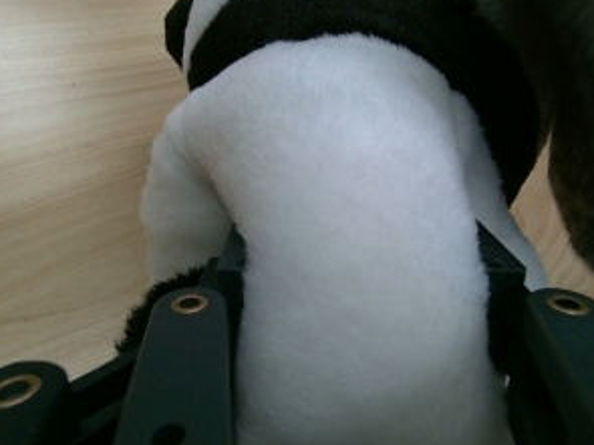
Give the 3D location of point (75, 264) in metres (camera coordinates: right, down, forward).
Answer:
(-0.100, 0.019, 0.198)

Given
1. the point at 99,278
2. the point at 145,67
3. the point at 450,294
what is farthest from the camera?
the point at 145,67

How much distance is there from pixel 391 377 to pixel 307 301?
0.02m

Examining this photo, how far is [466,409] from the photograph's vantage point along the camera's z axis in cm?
7.5

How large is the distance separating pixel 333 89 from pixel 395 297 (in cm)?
4.0

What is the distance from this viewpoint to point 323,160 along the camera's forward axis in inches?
3.11

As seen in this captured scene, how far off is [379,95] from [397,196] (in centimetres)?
2.0

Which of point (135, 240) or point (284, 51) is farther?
point (135, 240)

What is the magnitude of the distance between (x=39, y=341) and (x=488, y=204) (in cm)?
17.3

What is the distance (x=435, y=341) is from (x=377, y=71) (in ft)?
0.17

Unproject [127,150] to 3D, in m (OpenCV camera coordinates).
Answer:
(-0.095, -0.041, 0.248)

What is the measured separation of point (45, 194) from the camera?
0.21 m

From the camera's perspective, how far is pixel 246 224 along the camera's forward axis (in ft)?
0.28

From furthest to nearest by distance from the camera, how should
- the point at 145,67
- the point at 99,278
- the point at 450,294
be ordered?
the point at 145,67 > the point at 99,278 > the point at 450,294

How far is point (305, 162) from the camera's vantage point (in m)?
0.08

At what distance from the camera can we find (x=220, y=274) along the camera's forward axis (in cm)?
8.2

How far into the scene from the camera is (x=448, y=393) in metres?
0.07

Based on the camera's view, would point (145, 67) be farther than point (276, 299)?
Yes

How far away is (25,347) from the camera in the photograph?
172 millimetres

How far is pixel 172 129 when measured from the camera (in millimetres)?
95

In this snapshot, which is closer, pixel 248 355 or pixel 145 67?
pixel 248 355

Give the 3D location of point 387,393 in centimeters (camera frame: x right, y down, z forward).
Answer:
(1.5, 2.9, 7.3)

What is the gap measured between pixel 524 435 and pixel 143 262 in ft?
0.58
